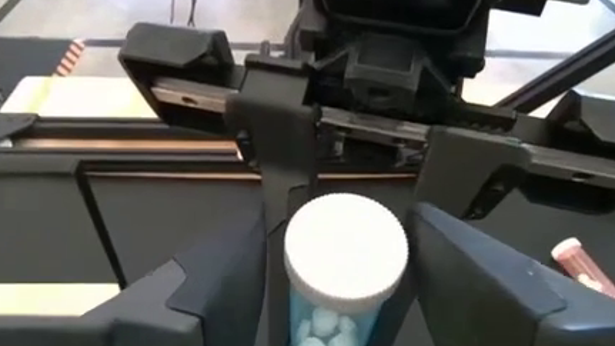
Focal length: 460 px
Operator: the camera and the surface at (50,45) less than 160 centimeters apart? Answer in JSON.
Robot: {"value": false}
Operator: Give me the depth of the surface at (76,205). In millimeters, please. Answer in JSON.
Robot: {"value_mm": 462}
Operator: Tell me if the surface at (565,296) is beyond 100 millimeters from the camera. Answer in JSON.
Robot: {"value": false}
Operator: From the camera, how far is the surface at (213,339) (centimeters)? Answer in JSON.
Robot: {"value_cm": 6.6}
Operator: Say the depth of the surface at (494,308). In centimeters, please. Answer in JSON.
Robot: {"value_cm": 7.0}
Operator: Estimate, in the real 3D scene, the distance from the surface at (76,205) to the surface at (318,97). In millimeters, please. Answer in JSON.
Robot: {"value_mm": 384}
